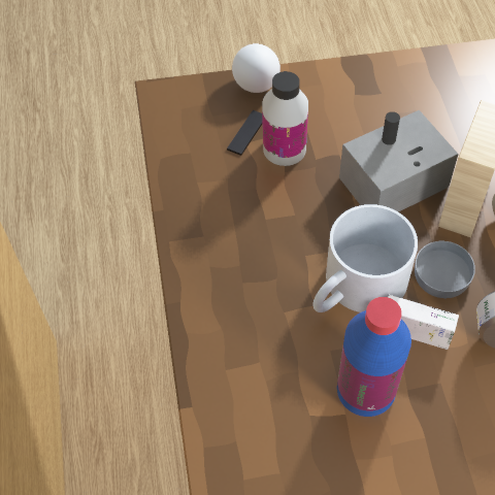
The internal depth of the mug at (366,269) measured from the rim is 7.0cm.
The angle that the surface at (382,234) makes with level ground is 90 degrees.
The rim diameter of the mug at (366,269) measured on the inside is 8.3cm.
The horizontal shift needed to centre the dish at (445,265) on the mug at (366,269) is 8.3cm.
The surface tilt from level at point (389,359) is 62 degrees.
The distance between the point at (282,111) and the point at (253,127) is 10.3cm.
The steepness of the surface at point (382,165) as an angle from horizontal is 0 degrees.
